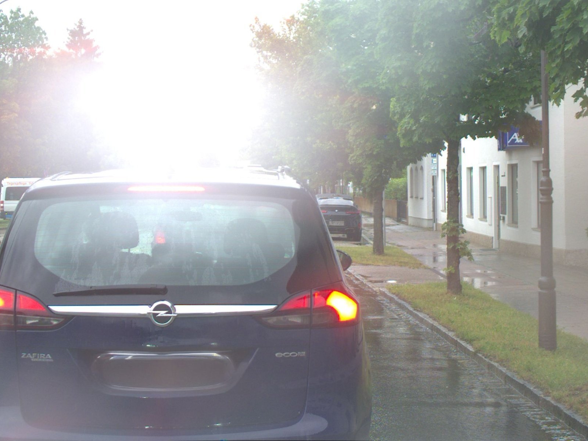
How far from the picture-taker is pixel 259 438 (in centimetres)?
501

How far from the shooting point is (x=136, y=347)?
4993 millimetres

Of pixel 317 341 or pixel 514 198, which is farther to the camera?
pixel 514 198

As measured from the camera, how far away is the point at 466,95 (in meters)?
16.6

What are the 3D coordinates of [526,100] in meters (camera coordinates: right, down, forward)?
(3.11, -1.60, 16.91)

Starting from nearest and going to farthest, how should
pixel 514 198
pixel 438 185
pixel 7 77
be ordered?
pixel 514 198 → pixel 438 185 → pixel 7 77

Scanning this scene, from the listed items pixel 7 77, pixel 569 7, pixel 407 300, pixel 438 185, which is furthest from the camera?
pixel 7 77

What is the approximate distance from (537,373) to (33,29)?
51.7 metres

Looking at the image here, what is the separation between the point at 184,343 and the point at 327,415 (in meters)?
0.64

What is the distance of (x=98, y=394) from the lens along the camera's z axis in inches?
197

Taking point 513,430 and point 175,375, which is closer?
point 175,375

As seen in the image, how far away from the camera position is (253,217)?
510cm

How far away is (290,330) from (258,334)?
15 centimetres

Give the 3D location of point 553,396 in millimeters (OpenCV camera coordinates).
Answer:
(1877, 1266, 9145)

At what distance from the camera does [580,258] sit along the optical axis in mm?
26382

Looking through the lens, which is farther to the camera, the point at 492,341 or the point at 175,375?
the point at 492,341

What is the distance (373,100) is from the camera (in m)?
29.0

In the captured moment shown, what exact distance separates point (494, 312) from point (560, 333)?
2492 millimetres

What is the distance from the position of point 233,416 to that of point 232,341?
0.30 m

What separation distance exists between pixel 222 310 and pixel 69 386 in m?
0.69

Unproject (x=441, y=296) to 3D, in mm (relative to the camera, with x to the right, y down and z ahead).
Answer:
(2063, 1061, 17707)

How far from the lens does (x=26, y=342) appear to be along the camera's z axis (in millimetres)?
5100

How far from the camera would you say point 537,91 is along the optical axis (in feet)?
55.3
